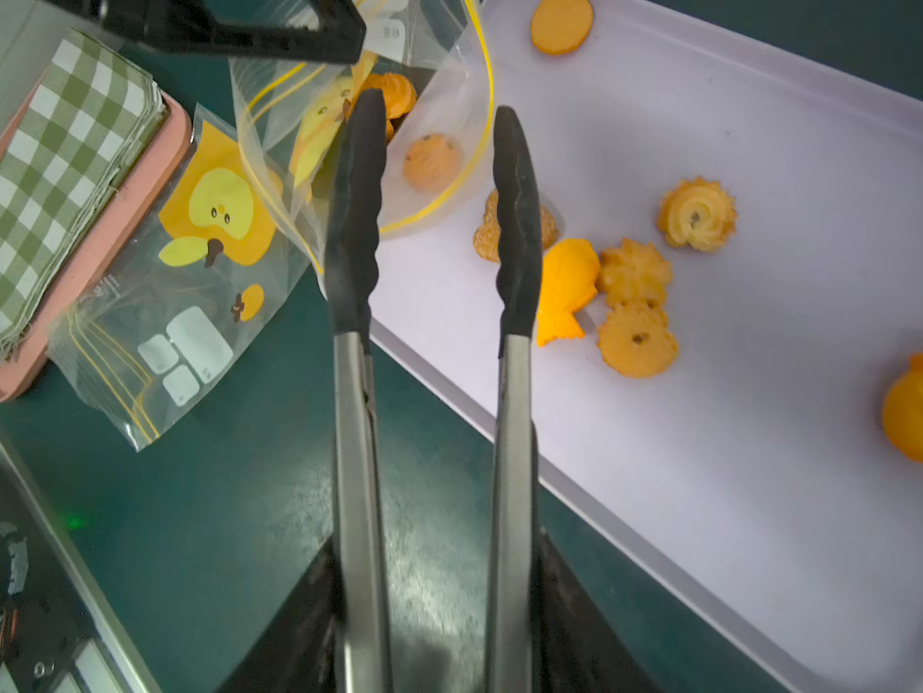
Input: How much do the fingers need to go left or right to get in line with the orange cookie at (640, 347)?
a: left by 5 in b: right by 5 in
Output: b
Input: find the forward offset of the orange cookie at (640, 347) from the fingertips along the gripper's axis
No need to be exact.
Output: 5 in
